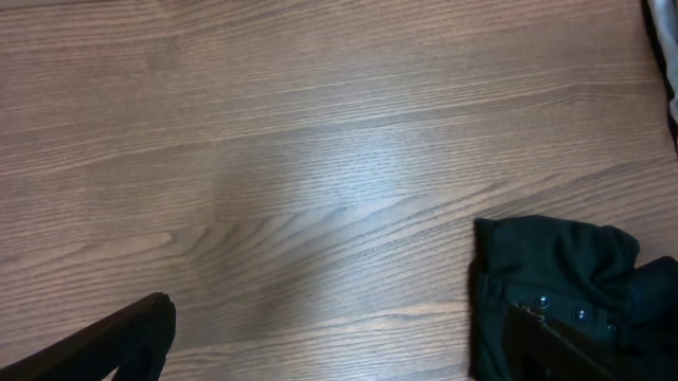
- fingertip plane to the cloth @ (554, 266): 22.1cm
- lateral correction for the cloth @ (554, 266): 22.8cm right
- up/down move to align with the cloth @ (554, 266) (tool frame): 15.9cm down
